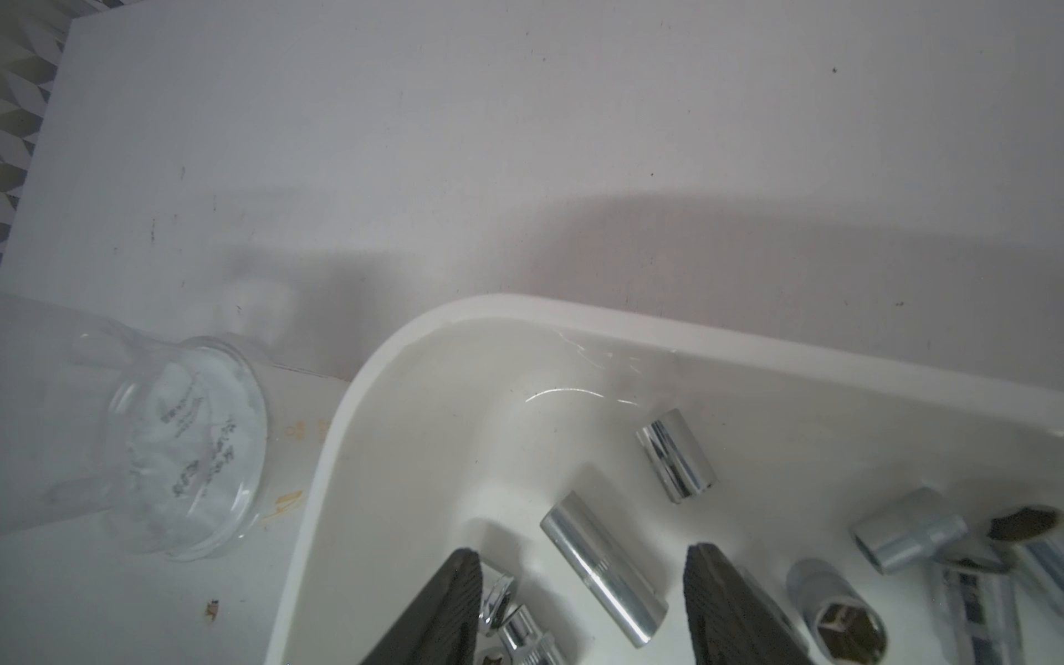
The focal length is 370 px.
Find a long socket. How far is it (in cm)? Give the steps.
Location: (604, 576)
Opposite edges: (586, 586), (626, 554)
Apparent span = sqrt((626 - 586)^2 + (586 - 554)^2) = 51 px
Real span: about 1.6 cm
Depth = focal length * real span / apparent span = 370 * 1.6 / 51 = 11.6 cm
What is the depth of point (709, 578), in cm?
7.8
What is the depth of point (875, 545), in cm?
10.9
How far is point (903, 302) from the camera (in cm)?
12.3
